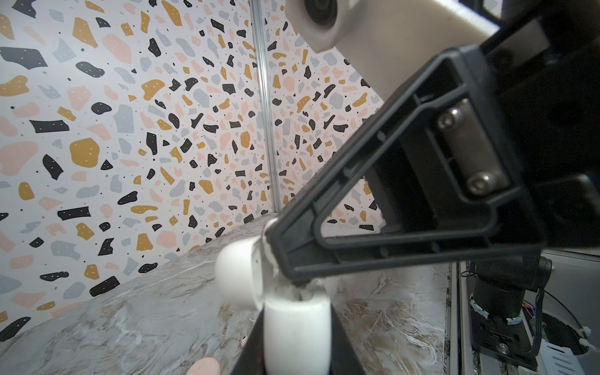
[request] how far away is pixel <514, 235> from the camera in this shot
Answer in centimeters. A rough figure will do.
[reply] 7 cm
[request] Is pixel <91, 148> more than 100 cm from where the picture was taken?
[reply] No
[request] Guess how far pixel <246, 19> is from the lens. Answer in centimeters. A rough figure will do.
[reply] 83 cm
[request] depth of pixel <405, 150>
Answer in centimeters. A rough figure will do.
[reply] 8 cm
[request] Please tell me whether pixel <513, 103> or pixel <57, 260> is farther from the camera.
[reply] Pixel <57, 260>
